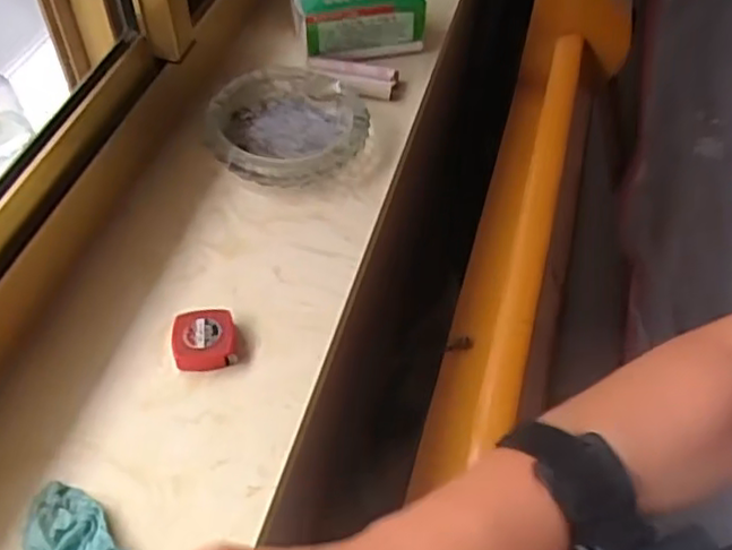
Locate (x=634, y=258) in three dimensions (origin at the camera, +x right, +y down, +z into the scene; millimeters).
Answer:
(457, -28, 1278)

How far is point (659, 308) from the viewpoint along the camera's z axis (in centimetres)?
130.9

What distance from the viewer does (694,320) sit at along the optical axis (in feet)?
4.400

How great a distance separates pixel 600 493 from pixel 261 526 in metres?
0.238

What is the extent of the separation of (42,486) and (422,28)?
24.34 inches

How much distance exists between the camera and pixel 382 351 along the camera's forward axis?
121.3 cm

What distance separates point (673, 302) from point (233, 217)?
93.4cm

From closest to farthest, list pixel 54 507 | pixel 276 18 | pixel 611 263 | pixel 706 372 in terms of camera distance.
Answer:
pixel 706 372 < pixel 54 507 < pixel 276 18 < pixel 611 263

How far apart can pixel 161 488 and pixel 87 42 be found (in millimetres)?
410

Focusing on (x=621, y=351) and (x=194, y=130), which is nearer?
(x=194, y=130)

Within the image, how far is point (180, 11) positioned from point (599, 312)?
2.790 ft

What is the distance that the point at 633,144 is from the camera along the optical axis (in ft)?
4.710

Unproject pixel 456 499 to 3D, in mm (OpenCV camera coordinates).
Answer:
(41, 101, 335)

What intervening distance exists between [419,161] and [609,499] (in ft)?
3.596

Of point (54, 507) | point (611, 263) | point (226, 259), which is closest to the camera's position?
point (54, 507)

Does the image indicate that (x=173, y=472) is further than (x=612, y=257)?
No

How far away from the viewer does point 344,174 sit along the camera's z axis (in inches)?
28.33

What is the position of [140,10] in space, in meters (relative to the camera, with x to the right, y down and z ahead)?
(-0.197, -0.231, 0.652)

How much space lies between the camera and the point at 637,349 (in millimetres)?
1296

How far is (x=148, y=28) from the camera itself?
66.6 centimetres

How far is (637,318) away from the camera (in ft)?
4.227

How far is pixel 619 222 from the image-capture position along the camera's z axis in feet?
4.133

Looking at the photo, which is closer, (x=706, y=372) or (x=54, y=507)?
(x=706, y=372)
